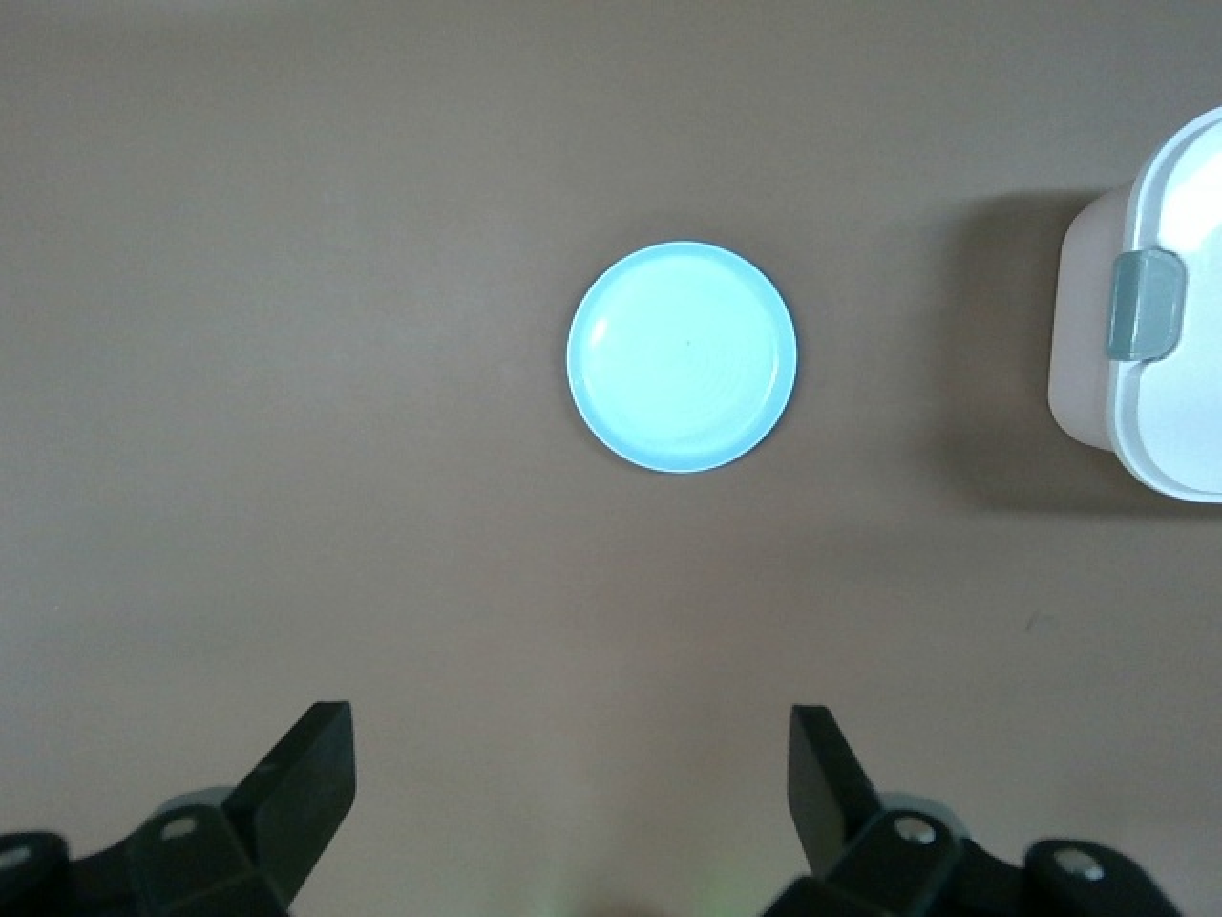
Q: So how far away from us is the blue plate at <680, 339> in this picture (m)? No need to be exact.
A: 0.61 m
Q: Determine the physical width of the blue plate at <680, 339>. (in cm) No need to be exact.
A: 18 cm
